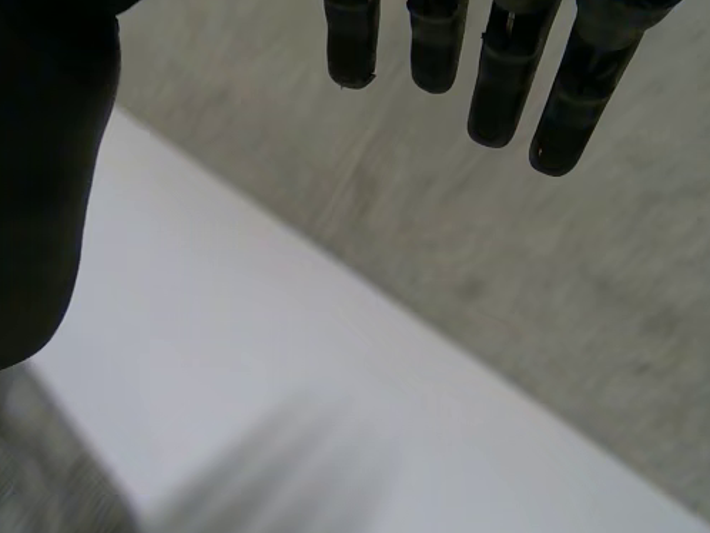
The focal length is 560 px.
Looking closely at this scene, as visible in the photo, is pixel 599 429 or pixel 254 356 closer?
pixel 254 356

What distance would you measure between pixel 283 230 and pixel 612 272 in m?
0.396

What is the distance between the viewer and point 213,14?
74.5 centimetres

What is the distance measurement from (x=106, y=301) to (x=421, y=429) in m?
0.286

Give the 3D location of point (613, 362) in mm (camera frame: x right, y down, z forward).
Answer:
(289, 108, 638)

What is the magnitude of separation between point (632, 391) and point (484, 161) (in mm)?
307

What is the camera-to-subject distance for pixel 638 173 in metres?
0.596

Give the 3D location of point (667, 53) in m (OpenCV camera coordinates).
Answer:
(0.305, -0.208, 0.567)

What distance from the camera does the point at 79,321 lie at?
401mm

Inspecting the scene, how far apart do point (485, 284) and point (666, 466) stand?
284mm

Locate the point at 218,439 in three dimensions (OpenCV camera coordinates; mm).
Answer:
(-90, 115, 365)

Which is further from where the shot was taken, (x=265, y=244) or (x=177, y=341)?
(x=265, y=244)

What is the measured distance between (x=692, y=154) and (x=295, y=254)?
0.437 meters

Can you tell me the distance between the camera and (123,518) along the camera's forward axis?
11.31 inches

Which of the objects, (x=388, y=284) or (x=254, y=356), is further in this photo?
(x=388, y=284)

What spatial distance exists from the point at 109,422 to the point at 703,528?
62.3cm

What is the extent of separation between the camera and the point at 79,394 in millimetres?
345

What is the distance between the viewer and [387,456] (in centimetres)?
43.6

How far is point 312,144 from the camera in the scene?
72.6cm

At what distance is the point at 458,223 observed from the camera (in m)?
0.675

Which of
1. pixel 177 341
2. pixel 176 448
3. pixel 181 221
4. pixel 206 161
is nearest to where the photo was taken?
pixel 176 448

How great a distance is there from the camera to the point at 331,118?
711 millimetres

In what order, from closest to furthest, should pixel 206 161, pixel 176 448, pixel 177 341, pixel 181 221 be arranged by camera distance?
pixel 176 448 < pixel 177 341 < pixel 181 221 < pixel 206 161
